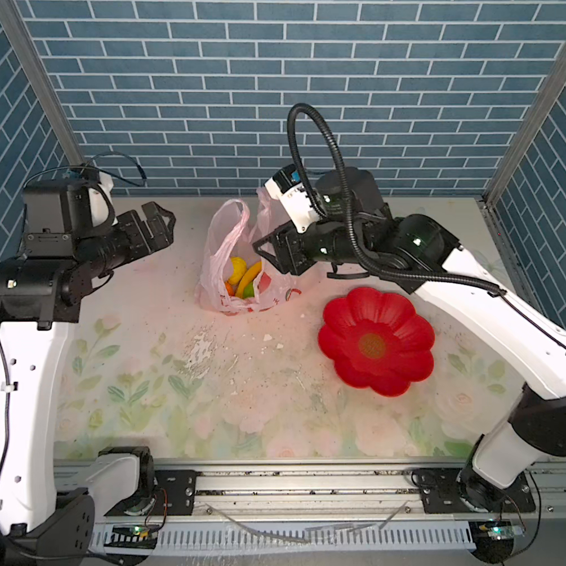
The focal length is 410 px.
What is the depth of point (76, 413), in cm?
85.1
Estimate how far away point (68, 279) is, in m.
0.416
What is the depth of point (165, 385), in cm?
88.1
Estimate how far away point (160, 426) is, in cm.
82.7
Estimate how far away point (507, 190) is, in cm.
120.7
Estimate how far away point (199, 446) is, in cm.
80.7
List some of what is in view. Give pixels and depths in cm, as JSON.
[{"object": "red flower-shaped plate", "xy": [377, 341], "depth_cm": 94.7}, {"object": "aluminium base rail", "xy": [384, 512], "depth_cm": 74.4}, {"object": "yellow fake banana", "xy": [239, 275], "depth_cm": 101.1}]
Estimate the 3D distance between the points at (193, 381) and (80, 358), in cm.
25.9
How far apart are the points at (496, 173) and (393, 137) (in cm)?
35.0
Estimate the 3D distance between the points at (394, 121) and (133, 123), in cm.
67.6
